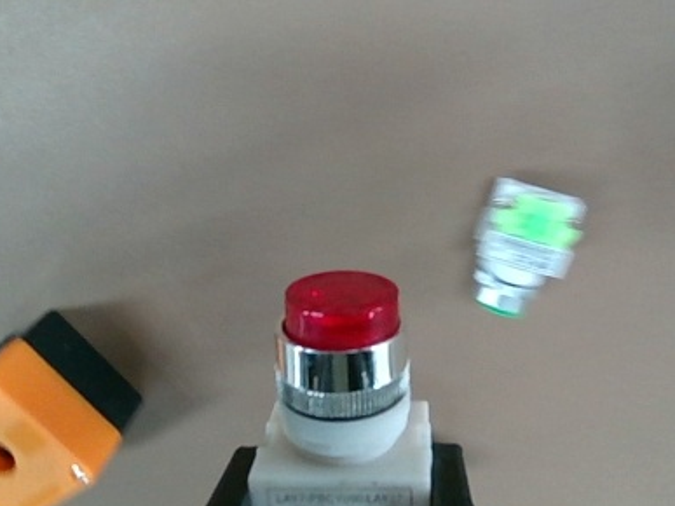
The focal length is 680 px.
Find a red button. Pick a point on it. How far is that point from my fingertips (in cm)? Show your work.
Where the fingertips would meet: at (348, 483), depth ≈ 16.4 cm
Red button: at (337, 311), depth ≈ 13.0 cm
Forward = object depth - fingertip depth = 13.0 - 16.4 = -3.4 cm
Right of the fingertips ≈ 0.0 cm
Down from the fingertips ≈ -4.6 cm
Straight-line distance = √(forward² + right² + down²) = √((-3.4)² + 0.0² + (-4.6)²) = 5.7 cm
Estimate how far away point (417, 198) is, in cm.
33.2
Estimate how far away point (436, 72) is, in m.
0.31
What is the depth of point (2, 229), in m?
0.35
